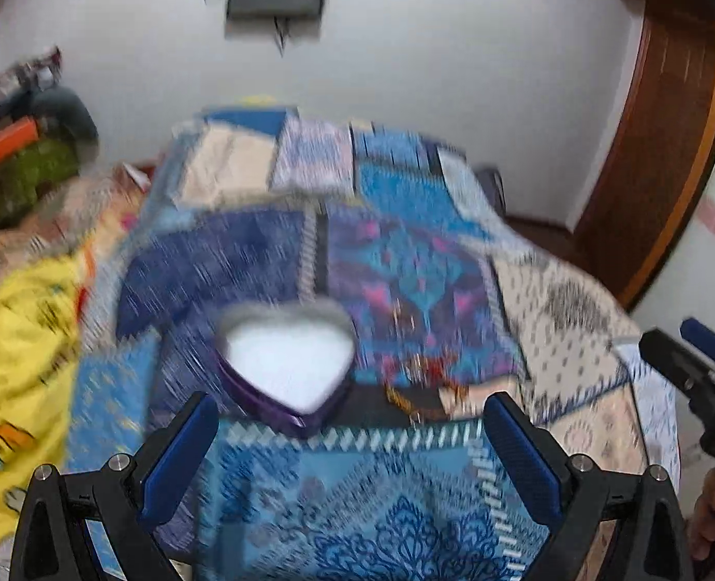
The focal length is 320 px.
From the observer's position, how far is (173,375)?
199 mm

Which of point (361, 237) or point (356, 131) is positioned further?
point (356, 131)

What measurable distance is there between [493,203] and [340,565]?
1.624 m

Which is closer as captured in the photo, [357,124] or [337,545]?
[337,545]

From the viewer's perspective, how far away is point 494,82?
125.7 centimetres

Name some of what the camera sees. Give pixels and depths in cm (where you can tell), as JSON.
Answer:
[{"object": "purple heart-shaped box", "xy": [288, 370], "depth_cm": 19.6}, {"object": "patchwork bedspread", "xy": [401, 514], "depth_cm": 15.2}, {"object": "yellow cloth", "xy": [24, 364]}]

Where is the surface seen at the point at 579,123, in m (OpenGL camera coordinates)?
(1.376, 1.055, -1.418)

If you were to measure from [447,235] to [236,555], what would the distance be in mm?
401

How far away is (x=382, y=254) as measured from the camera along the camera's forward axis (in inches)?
12.78

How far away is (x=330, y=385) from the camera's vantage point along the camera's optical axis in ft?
0.598

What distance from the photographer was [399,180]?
2.190 ft

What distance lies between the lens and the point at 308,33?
1.023 m

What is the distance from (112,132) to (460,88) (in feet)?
5.679

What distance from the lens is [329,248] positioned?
321mm

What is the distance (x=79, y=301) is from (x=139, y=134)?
133.6 centimetres

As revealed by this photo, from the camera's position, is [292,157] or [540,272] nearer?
[540,272]

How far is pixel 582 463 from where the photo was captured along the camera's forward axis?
61mm

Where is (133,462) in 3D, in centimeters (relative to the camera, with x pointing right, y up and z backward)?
(-6.0, -4.6, -6.0)
